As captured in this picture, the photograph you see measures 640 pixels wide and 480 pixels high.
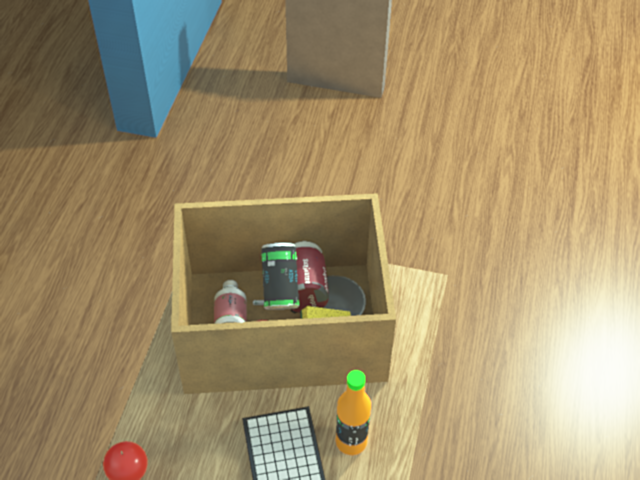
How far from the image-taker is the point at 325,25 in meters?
3.271

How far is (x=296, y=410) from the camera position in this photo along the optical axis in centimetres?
181.7

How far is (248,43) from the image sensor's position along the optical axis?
3.656 meters

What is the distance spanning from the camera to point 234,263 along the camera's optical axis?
6.595 feet

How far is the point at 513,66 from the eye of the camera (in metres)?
3.588

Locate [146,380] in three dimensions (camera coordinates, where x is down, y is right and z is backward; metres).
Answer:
(0.276, -0.341, -1.871)

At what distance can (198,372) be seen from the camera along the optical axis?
1.793 meters

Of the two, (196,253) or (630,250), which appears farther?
(630,250)

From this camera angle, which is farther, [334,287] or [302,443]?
[334,287]

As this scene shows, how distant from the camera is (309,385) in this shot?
1.862m

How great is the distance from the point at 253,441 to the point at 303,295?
0.966 ft

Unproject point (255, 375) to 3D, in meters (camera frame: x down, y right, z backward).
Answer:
(0.259, -0.123, -1.817)

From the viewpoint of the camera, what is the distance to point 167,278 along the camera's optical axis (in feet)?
9.698

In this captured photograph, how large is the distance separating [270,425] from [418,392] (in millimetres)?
298

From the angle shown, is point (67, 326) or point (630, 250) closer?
point (67, 326)

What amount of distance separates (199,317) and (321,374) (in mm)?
299

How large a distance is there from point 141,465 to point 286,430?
27.4cm
